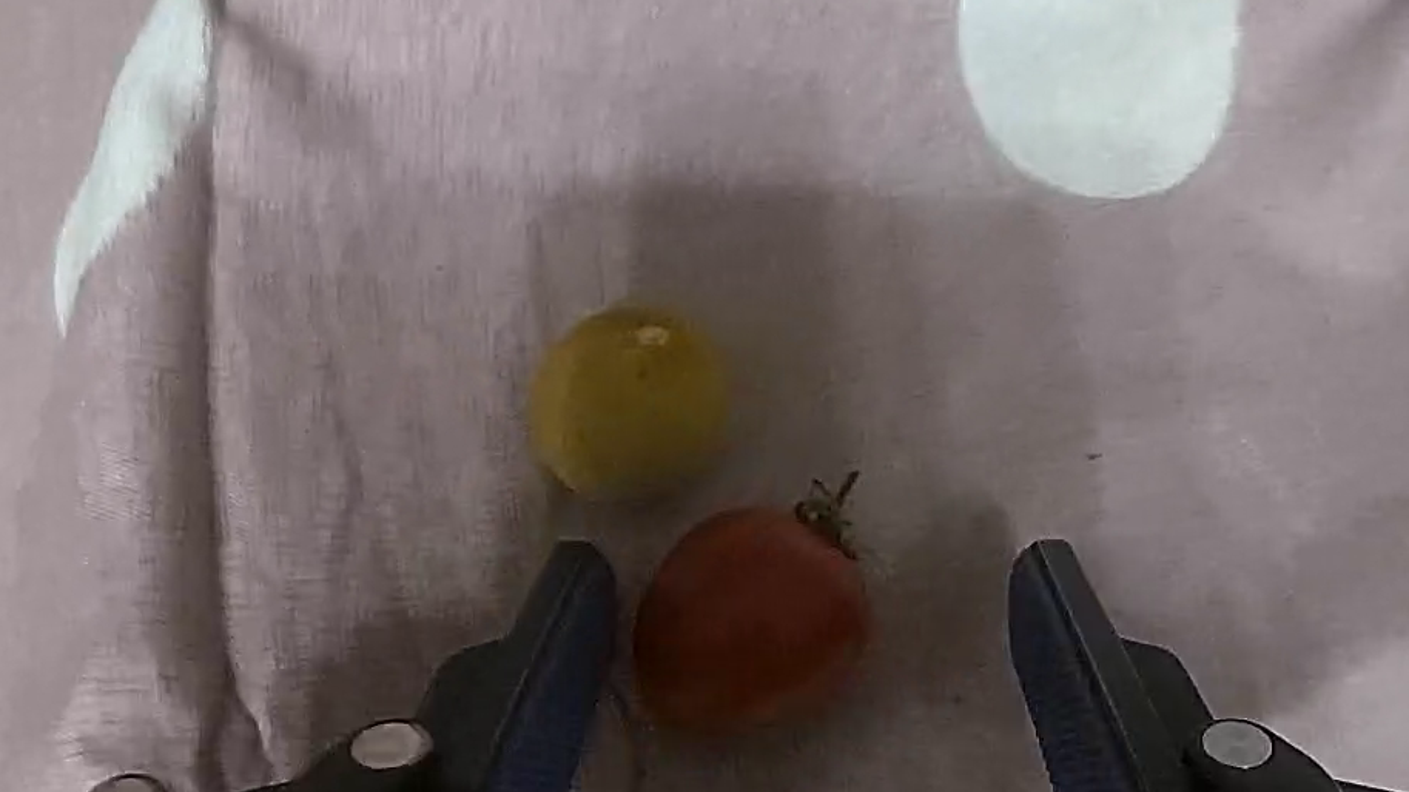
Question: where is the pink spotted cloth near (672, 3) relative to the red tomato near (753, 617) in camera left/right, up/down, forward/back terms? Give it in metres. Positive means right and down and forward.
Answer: [-0.017, -0.088, 0.044]

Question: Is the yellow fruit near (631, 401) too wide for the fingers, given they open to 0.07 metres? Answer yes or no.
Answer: no

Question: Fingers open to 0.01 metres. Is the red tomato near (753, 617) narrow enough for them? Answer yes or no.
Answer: no

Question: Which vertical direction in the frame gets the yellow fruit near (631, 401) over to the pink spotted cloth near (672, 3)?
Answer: up

